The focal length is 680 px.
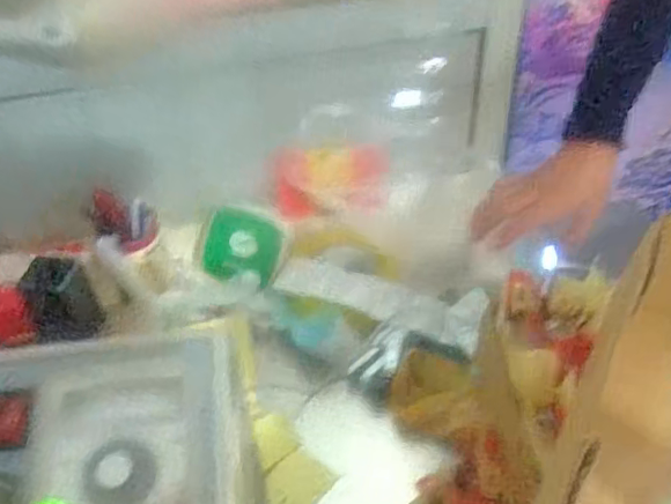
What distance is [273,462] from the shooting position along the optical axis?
0.668 m

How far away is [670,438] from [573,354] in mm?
86

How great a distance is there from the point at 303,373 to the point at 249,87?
1.116ft

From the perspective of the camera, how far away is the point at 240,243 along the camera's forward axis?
0.817 m

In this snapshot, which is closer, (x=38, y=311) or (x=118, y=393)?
(x=118, y=393)

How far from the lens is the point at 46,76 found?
724mm

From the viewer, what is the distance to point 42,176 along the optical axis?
0.790 metres

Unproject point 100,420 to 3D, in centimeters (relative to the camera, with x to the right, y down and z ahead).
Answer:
(-11.3, 8.1, 32.5)

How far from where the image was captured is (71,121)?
2.505 ft

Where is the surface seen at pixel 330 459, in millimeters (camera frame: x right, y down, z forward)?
(-5, 209, 682)

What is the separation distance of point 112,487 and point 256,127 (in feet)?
1.873

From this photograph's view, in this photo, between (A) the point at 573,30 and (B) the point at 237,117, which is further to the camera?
(A) the point at 573,30

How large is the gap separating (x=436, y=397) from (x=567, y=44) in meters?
0.547

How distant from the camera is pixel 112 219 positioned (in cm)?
80.8

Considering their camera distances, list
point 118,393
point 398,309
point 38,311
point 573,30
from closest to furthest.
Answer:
point 118,393 < point 38,311 < point 398,309 < point 573,30

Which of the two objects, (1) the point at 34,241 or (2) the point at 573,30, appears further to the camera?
(2) the point at 573,30

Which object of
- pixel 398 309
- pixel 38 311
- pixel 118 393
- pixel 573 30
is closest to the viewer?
pixel 118 393

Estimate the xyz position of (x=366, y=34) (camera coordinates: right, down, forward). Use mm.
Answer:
(34, -245, 761)

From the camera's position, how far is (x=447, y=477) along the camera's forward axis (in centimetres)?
54.1

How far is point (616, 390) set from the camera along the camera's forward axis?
0.498m

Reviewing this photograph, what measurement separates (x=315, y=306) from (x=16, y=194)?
376mm

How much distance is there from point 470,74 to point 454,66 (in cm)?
3.0

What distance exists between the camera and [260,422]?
27.42 inches
